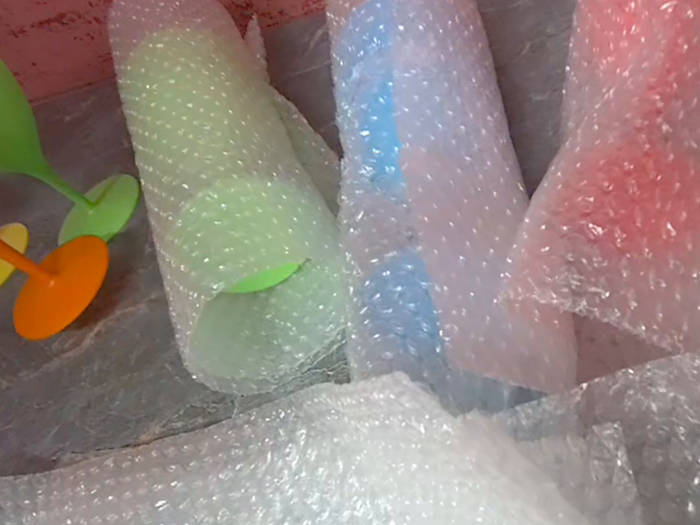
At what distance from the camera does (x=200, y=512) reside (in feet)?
1.098

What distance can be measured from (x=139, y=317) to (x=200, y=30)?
185 millimetres

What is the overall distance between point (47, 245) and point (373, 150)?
379mm

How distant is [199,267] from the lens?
1.126ft

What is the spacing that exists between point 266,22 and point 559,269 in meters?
0.516

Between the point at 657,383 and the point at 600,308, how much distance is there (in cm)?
3.0

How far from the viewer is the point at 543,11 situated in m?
0.435

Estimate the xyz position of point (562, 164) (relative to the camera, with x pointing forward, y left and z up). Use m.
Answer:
(0.243, -0.083, 0.036)

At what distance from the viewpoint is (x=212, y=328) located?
366 millimetres

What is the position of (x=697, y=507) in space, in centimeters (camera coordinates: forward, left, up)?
(17.8, -10.7, -7.1)

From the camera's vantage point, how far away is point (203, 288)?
1.095 feet

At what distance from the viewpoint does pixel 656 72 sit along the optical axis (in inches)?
9.05

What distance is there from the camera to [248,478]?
1.075 ft

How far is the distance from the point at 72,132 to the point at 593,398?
0.610 meters

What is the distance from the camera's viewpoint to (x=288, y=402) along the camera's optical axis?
12.78 inches

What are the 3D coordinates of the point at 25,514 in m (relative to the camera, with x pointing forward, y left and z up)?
(0.394, 0.160, -0.125)

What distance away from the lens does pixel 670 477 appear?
186 millimetres
